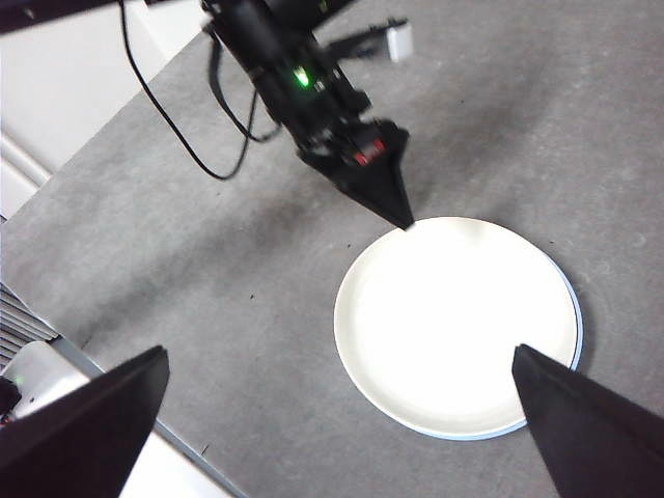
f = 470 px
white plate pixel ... 457,323
